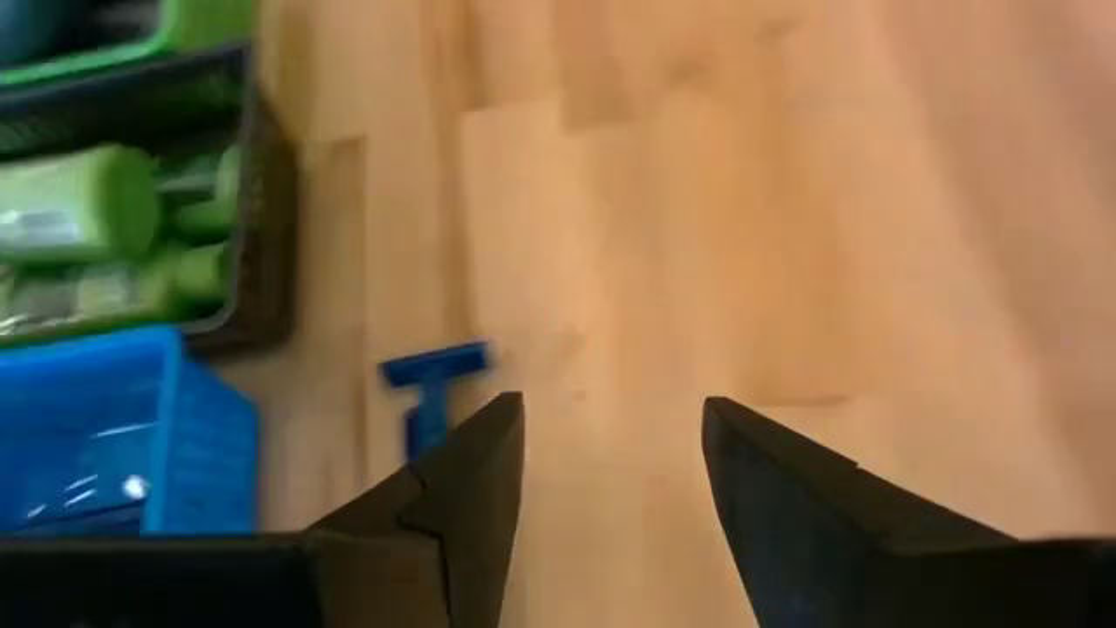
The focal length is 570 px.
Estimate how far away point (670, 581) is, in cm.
17.6
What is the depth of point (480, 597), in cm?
7.4
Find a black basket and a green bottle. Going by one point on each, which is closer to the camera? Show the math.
Black basket: at (72, 114), depth ≈ 21.7 cm
Green bottle: at (79, 199), depth ≈ 18.9 cm
Comparison: 18.9 < 21.7
Closer to the camera: green bottle
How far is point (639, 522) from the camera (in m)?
0.183
